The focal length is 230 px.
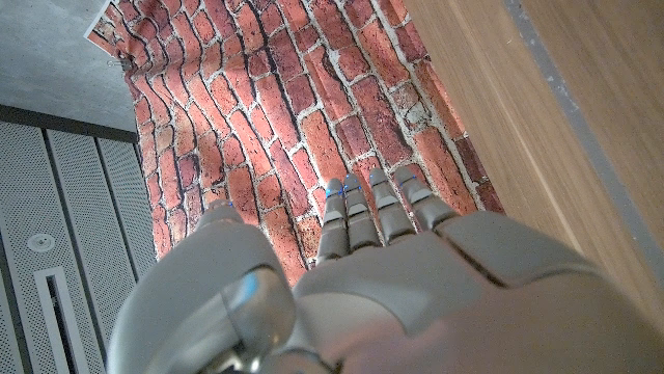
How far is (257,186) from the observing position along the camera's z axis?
615mm

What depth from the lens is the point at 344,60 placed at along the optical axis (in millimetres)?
536

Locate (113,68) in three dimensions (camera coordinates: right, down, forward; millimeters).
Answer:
(-988, -531, 1069)

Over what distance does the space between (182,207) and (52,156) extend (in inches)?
40.22

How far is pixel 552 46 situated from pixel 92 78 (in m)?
1.59

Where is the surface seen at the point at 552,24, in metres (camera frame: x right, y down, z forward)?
(0.192, -0.132, 0.197)

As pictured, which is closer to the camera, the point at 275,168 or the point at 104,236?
the point at 275,168

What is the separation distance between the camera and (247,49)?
2.132 ft

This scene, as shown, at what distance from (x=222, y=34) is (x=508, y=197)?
0.86 m

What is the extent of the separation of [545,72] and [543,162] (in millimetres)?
109

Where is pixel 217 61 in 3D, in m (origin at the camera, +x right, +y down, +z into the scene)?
(-0.313, -0.344, 0.658)

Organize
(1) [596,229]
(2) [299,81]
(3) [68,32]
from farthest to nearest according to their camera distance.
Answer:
1. (3) [68,32]
2. (2) [299,81]
3. (1) [596,229]

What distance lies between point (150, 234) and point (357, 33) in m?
1.46

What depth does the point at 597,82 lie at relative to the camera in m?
0.18

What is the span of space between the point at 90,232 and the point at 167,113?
0.80 metres

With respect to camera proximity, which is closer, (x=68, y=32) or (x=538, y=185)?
(x=538, y=185)

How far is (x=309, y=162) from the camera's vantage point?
526 millimetres

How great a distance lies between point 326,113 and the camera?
0.52m

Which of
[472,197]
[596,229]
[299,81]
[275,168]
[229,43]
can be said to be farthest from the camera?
[229,43]

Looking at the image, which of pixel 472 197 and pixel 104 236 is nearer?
pixel 472 197

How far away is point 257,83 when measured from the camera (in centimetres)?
58.1

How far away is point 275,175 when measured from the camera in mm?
615

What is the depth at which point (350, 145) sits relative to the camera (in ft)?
1.65
